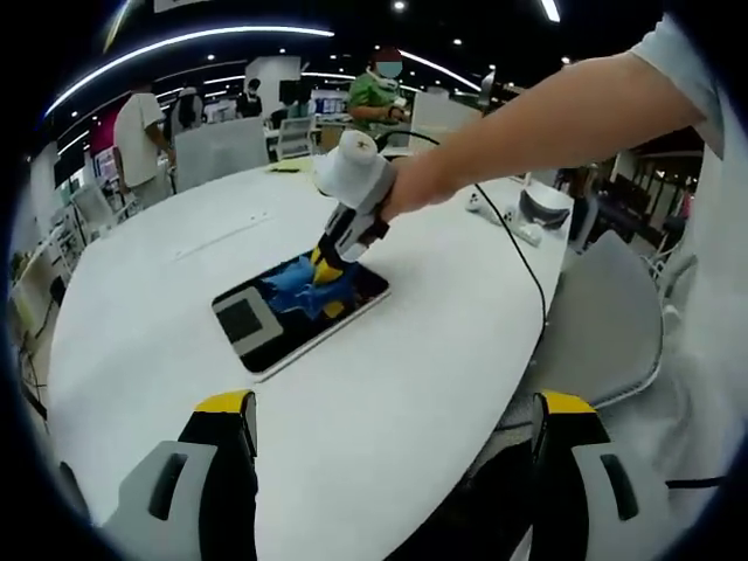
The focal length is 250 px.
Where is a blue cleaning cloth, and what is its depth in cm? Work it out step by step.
Pixel: (297, 292)
Edge pixels: (304, 312), (312, 265)
Size in pixels = sqrt((312 - 304)**2 + (312 - 265)**2) = 48 px
Actual size ~ 6.5 cm
Distance = focal length * actual size / size in pixels = 250 * 6.5 / 48 = 33.9 cm
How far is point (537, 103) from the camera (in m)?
0.138
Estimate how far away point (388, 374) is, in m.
0.259
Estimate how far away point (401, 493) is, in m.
0.161
